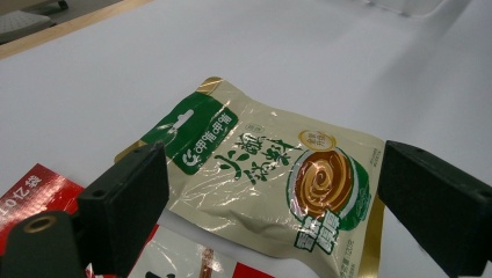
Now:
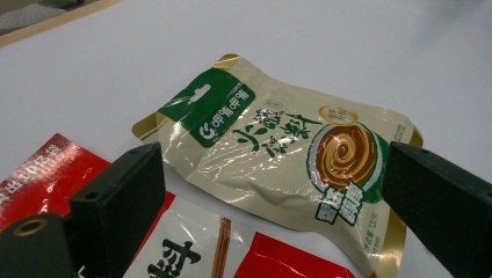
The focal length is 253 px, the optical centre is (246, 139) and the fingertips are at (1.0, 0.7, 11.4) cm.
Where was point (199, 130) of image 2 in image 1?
[182, 157]
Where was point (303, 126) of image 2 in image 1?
[284, 152]
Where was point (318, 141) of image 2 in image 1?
[298, 168]
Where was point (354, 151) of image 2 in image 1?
[332, 177]
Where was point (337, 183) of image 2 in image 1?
[314, 211]
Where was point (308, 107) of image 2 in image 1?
[288, 131]
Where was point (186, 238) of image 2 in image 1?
[169, 269]
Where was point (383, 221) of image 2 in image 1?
[359, 248]
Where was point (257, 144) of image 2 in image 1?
[239, 170]
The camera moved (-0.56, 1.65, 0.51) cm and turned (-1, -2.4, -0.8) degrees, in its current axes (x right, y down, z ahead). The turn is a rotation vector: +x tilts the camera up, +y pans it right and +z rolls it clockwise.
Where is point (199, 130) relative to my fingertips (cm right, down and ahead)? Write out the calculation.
Match in image 1: (182, 157)
Lens distortion: small
With the camera's turn undone = (182, 157) rotated by (1, 2.4, 0.8) degrees = (193, 152)
Disparity in y = 152 − 130 = 22 px
Pixels from centre = 152 − 139 = 13 px
Depth = (focal length × move down − pixels from centre × move ahead) ÷ disparity = (253 × 1.65 − 13 × 0.51) ÷ 22 = (417.45 − 6.63) ÷ 22 = 410.82 ÷ 22 = 18.7 cm
Right of the camera = (x − centre x) × depth ÷ focal length = (199 − 246) × 18.7 ÷ 253 = -3.5 cm
Down from the camera = (y − centre y) × depth ÷ focal length = (130 − 139) × 18.7 ÷ 253 = -0.7 cm
From the fingertips = (right, down, depth) − fingertips = (-3.5, -0.7, 18.7) − (1.0, 0.7, 11.4) = (-4.5, -1.4, 7.3) cm
Between the fingers? no
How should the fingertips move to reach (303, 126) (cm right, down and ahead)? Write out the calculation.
Match in image 1: (284, 152)
Lens distortion: small
With the camera's turn undone = (284, 152) rotated by (1, 2.4, 0.8) degrees = (295, 148)
Disparity in y = 148 − 126 = 22 px
Pixels from centre = 148 − 139 = 9 px
Depth = (focal length × move down − pixels from centre × move ahead) ÷ disparity = (253 × 1.65 − 9 × 0.51) ÷ 22 = (417.45 − 4.59) ÷ 22 = 412.86 ÷ 22 = 18.8 cm
Right of the camera = (x − centre x) × depth ÷ focal length = (303 − 246) × 18.8 ÷ 253 = 4.2 cm
Down from the camera = (y − centre y) × depth ÷ focal length = (126 − 139) × 18.8 ÷ 253 = -1.0 cm
From the fingertips = (right, down, depth) − fingertips = (4.2, -1.0, 18.8) − (1.0, 0.7, 11.4) = (3.2, -1.7, 7.4) cm
Between the fingers? no
